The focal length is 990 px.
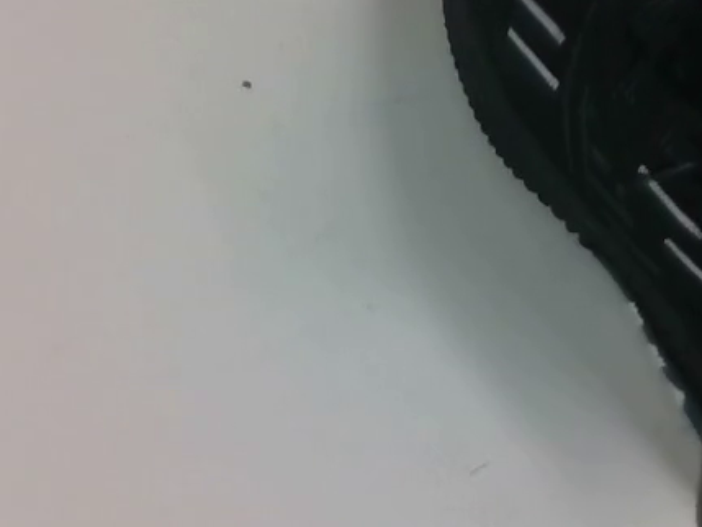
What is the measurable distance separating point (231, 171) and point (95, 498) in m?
0.11

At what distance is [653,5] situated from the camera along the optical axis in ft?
0.88

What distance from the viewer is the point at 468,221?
320 millimetres

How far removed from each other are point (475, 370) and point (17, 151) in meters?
0.16

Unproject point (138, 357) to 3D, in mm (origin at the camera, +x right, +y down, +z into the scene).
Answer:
(-65, 29, 309)

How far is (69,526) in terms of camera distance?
0.983 feet

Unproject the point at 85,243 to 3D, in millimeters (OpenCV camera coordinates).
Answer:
(-82, -6, 315)

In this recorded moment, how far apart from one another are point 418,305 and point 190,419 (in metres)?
0.08

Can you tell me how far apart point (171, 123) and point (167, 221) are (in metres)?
0.03

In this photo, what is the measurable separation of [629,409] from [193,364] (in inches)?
5.41

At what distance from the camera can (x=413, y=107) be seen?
1.074ft

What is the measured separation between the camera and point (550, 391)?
0.31 metres

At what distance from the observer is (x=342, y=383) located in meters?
0.31

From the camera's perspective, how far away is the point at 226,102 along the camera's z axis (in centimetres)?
32.6

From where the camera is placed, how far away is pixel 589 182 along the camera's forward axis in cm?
28.5

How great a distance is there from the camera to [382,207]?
0.32m

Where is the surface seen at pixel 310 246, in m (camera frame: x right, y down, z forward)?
(-0.013, -0.006, 0.317)

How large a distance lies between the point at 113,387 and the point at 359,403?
0.07 m
